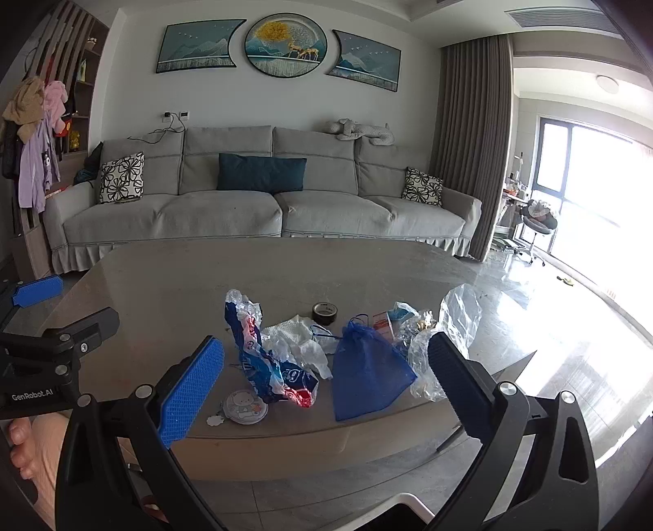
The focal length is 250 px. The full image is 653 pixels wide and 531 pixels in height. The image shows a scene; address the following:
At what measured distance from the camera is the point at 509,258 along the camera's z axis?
8.044 ft

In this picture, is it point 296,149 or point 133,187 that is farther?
point 296,149

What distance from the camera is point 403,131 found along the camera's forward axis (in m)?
2.29

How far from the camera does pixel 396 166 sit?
2172 mm

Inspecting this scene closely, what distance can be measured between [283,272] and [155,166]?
5.468 ft

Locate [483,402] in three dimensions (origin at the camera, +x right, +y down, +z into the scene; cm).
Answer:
(5.4, 4.6, 6.4)

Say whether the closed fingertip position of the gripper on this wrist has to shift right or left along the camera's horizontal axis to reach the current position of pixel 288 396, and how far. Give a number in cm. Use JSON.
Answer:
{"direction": "left", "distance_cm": 4.0}

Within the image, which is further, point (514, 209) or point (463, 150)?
point (514, 209)

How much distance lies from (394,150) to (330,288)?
6.739ft

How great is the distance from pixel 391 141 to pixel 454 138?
796 millimetres

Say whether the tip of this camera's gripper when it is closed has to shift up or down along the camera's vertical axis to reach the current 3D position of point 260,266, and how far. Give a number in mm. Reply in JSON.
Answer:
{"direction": "up", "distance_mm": 41}

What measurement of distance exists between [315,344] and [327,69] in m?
2.46

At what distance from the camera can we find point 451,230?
1.83m

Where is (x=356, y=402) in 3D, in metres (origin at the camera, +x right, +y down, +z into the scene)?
(0.041, 0.173, 0.288)

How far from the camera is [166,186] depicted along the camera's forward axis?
1.54 m

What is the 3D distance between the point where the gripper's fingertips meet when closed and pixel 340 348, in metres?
0.26

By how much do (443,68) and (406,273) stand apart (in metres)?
2.98

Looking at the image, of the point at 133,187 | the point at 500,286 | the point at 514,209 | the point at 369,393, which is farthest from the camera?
the point at 514,209

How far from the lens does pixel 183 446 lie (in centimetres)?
21.2

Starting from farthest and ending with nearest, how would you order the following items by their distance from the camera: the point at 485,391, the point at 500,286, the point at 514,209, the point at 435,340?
the point at 514,209
the point at 500,286
the point at 435,340
the point at 485,391

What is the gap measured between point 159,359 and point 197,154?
1805 millimetres

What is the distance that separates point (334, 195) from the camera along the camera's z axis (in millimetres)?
1755

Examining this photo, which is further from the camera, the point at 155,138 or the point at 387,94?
the point at 387,94

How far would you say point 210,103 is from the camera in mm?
1662

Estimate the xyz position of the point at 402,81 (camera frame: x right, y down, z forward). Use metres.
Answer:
(0.832, -2.008, 2.054)

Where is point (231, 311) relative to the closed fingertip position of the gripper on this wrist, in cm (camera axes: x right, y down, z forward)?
(-10.6, 1.2, 13.5)

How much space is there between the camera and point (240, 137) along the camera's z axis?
1723 millimetres
